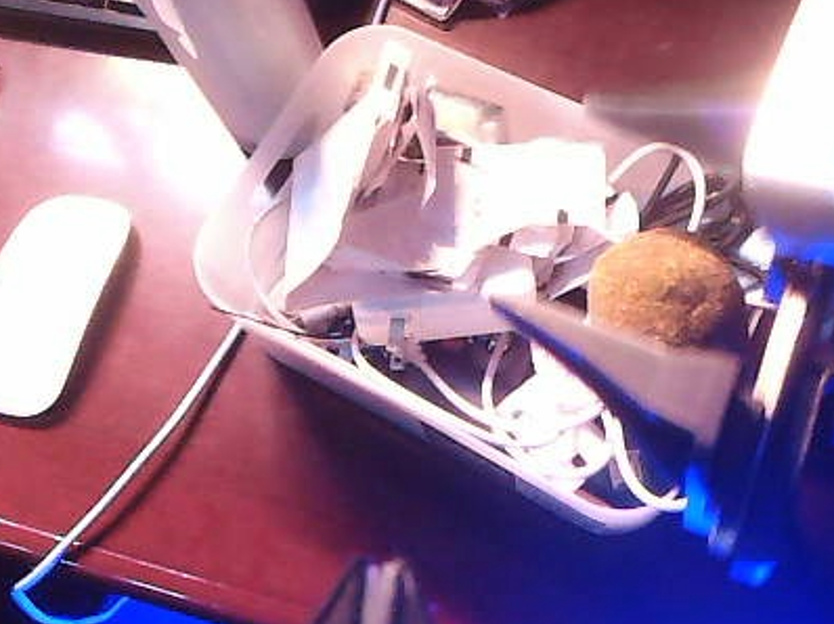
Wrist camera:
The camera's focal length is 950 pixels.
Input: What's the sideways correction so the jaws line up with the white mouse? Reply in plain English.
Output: Roughly 206 mm to the left.
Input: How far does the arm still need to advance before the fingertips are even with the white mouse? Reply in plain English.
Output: 344 mm along the approach axis.
